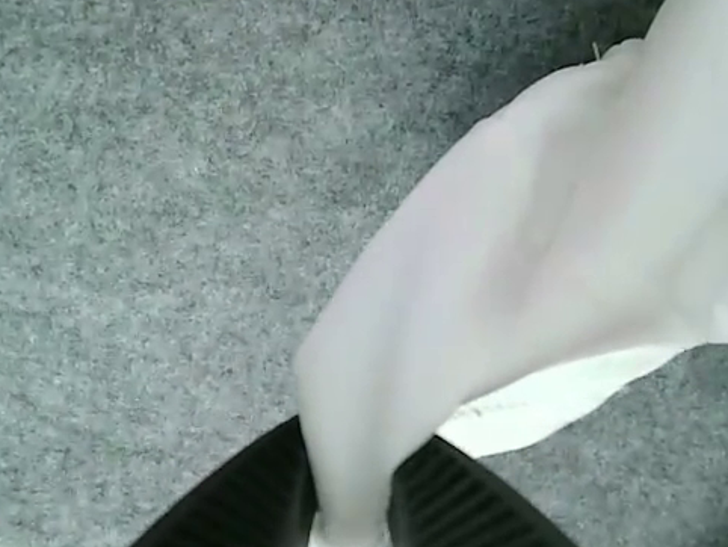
The depth of point (626,526) minus the depth of point (414,529) comes out to 130 millimeters.
How much farther point (286,253) is than point (482,496) from the camera: 112 millimeters.
The z-distance from the camera to point (231,537) is 94 millimeters.
Straight-line distance, point (41,455) to point (231,537): 177 millimeters.
Of point (41,455) and point (345,221), nearest the camera position is point (345,221).
